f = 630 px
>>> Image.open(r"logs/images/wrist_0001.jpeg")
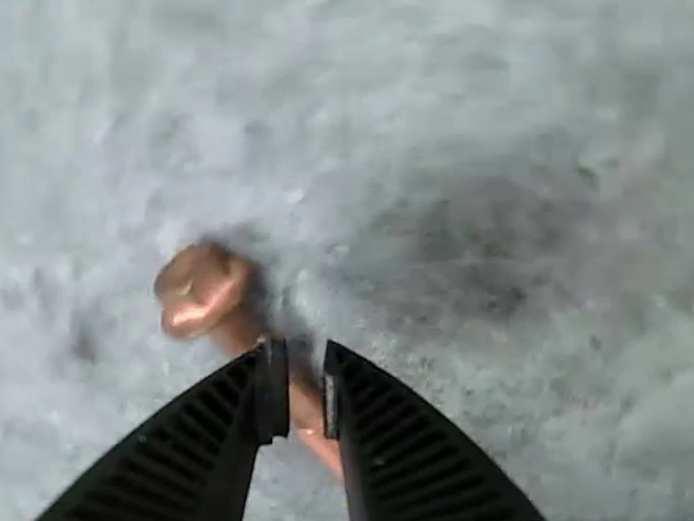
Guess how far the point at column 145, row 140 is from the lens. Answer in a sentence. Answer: It's about 114 millimetres away.
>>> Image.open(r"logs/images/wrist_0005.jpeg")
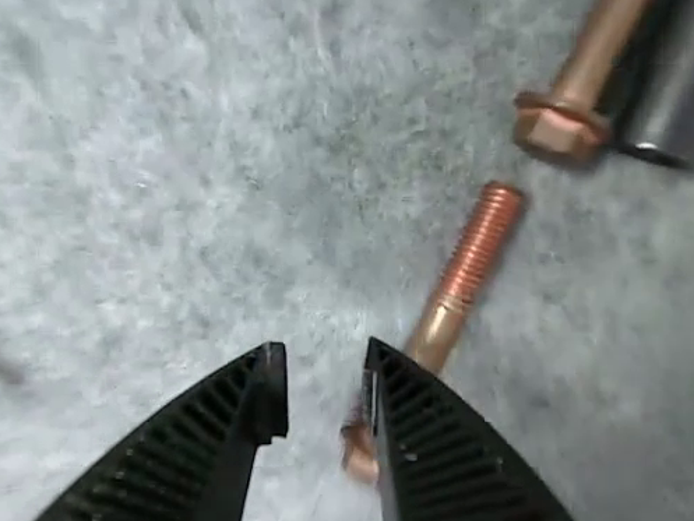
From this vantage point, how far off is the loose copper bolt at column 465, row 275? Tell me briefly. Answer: 146 millimetres from the camera.
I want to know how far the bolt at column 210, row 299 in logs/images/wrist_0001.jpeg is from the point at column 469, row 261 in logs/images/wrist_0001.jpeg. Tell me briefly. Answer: Roughly 52 millimetres in a straight line.
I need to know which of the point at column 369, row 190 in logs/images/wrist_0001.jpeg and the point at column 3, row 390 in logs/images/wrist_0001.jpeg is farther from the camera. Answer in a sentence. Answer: The point at column 3, row 390 in logs/images/wrist_0001.jpeg is more distant.
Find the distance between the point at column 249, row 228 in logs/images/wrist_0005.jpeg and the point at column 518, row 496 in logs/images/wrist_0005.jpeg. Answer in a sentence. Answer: That's roughly 88 millimetres.
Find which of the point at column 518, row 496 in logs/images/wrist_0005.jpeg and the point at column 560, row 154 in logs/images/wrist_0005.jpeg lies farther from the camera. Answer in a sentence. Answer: The point at column 560, row 154 in logs/images/wrist_0005.jpeg sits farther back.
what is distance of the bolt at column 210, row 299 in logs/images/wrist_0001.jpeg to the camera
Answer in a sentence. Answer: I'd estimate 121 millimetres.
